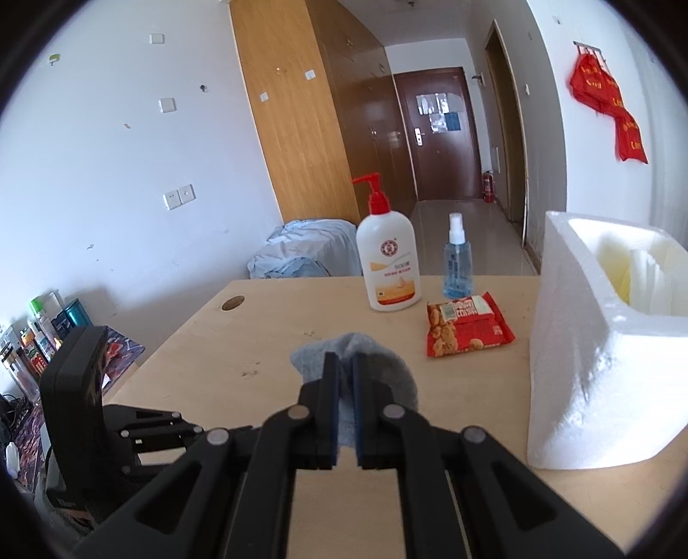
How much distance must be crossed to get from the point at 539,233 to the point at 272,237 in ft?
6.247

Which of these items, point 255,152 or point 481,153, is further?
point 481,153

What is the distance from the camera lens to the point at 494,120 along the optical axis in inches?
86.57

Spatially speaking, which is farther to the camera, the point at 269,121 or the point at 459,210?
the point at 459,210

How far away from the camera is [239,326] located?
0.455m

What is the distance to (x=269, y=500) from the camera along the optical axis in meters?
0.045

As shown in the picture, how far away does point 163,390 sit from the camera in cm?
33.6

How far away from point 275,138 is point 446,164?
108.62 inches

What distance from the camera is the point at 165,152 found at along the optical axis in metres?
0.923

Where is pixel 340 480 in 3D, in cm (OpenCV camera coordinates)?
(-0.4, 16.7, 19.2)

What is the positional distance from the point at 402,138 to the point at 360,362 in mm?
3680

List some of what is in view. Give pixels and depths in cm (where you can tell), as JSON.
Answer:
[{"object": "foam box", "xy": [576, 365]}, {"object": "lotion bottle", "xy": [390, 266], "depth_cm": 34.9}, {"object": "grey sock", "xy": [379, 370]}]

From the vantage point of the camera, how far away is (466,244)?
33.8cm

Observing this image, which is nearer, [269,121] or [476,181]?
[269,121]

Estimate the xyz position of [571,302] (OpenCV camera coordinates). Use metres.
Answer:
(0.150, 0.007, 0.126)

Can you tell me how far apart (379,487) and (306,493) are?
6.5 cm

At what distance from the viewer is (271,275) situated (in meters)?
1.409

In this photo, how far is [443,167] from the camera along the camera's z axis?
3313mm
